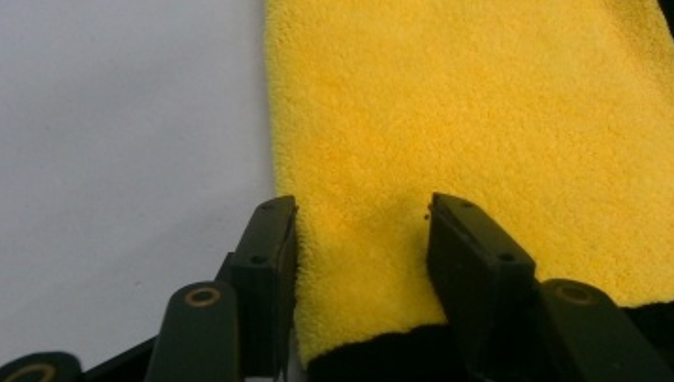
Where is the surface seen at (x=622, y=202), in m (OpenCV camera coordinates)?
(0.086, 0.004, 0.125)

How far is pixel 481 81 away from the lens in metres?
0.142

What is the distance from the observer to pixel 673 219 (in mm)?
124

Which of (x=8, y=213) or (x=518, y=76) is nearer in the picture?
(x=8, y=213)

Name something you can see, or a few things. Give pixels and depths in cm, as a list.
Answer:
- cloth [490,121]: 13.5 cm

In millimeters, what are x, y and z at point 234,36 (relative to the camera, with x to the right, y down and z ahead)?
(-37, -56, 148)

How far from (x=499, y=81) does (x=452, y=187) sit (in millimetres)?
48

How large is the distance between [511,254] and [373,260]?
0.038 meters

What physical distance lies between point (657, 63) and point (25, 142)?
22.2cm

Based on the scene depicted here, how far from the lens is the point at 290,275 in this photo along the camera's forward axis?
8.9 centimetres

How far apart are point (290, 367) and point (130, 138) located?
8.7cm

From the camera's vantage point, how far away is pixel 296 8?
0.143 m

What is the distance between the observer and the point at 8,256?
0.358ft

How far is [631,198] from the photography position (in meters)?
0.126

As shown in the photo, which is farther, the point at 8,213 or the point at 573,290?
the point at 8,213

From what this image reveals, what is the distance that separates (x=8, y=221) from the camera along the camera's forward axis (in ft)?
0.370

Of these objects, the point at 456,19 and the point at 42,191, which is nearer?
the point at 42,191

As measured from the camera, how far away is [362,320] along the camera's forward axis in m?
0.095
